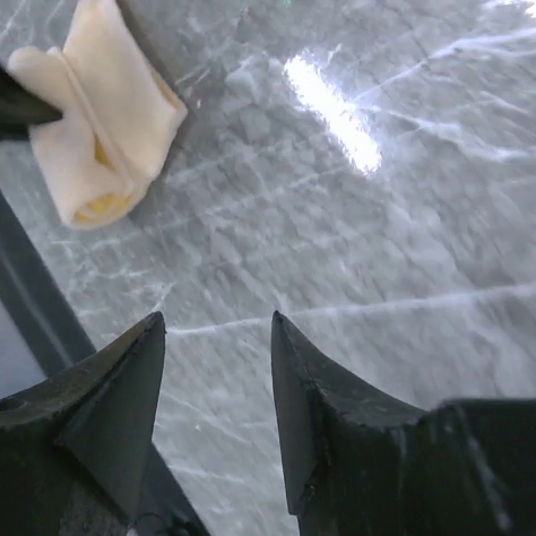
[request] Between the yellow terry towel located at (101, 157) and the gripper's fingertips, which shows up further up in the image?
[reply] The yellow terry towel located at (101, 157) is further up in the image.
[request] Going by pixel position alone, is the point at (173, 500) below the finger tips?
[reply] Yes.
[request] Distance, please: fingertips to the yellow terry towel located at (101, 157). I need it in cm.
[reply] 19.7 cm in a straight line.
